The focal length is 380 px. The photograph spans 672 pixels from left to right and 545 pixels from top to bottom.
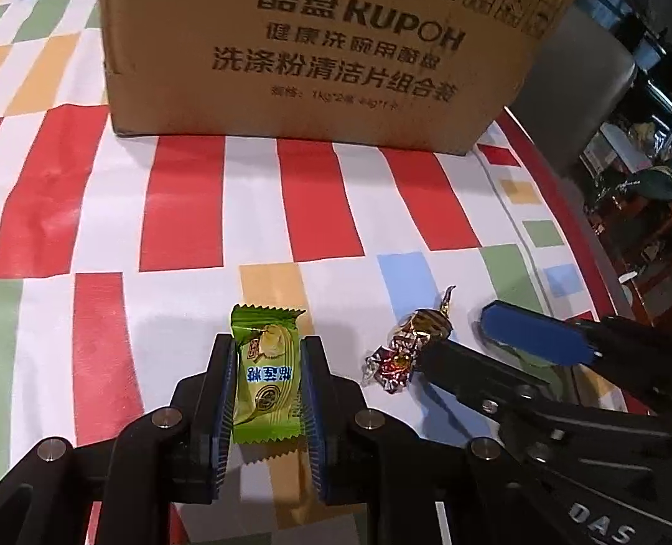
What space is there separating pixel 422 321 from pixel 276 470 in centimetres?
8.4

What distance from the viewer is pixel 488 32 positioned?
0.157 metres

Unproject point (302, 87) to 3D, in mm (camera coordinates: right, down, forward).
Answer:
(-14, -92, 174)

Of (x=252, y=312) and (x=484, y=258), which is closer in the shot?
(x=252, y=312)

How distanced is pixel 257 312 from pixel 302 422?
0.123 feet

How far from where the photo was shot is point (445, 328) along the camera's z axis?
16.1 cm

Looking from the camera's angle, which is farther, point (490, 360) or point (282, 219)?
point (282, 219)

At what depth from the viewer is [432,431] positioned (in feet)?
0.507

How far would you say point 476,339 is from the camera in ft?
0.607

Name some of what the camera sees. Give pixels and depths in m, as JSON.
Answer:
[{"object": "green wrapped candy", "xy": [267, 375], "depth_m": 0.110}, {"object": "brown-gold twist-wrapped candy", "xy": [409, 341], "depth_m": 0.154}, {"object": "tall KUPOH cardboard box", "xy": [310, 33], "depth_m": 0.145}]

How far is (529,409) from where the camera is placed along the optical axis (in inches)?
3.83

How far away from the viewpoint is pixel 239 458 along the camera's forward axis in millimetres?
125

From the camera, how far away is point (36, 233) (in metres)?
0.134

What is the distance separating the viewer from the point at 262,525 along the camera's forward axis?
116 mm

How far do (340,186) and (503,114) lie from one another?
0.743 ft

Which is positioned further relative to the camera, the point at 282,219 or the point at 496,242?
the point at 496,242

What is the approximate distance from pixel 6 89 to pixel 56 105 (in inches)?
2.21

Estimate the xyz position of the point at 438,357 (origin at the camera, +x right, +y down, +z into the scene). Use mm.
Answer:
(39, 32, 137)
